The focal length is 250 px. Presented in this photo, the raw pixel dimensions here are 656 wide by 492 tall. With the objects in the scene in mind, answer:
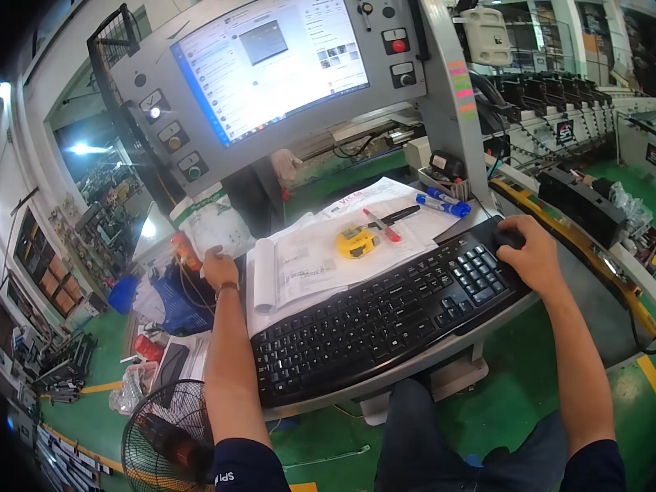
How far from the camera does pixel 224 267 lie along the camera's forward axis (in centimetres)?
53.6

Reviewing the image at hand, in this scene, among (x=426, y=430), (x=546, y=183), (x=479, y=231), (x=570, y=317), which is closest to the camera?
(x=570, y=317)

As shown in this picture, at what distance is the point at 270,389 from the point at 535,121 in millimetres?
2637

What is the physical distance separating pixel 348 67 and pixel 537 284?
527 millimetres

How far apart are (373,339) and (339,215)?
343mm

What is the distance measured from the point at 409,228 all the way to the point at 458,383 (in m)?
0.974

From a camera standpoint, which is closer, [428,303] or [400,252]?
[428,303]

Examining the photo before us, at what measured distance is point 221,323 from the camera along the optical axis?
0.425 metres

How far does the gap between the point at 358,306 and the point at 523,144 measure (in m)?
2.314

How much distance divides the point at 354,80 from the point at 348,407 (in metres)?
1.488

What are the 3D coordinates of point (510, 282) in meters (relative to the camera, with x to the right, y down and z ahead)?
(0.277, 0.057, 0.309)

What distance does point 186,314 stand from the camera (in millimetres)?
935

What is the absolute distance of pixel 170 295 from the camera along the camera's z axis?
86.5 cm

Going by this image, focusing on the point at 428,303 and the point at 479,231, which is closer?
the point at 428,303

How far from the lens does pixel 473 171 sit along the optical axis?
19.47 inches

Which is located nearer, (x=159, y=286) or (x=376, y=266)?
(x=376, y=266)

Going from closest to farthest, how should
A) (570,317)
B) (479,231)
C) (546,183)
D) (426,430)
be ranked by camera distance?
(570,317) < (479,231) < (426,430) < (546,183)

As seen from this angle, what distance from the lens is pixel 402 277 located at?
0.393 m

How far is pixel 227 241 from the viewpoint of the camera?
767 mm

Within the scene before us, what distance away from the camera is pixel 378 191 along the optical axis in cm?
65.0

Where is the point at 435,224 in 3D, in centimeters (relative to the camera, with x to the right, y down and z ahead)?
(21.2, -4.3, 46.7)

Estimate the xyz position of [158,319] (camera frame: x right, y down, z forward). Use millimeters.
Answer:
(-771, 320, 913)

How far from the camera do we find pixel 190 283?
825 mm
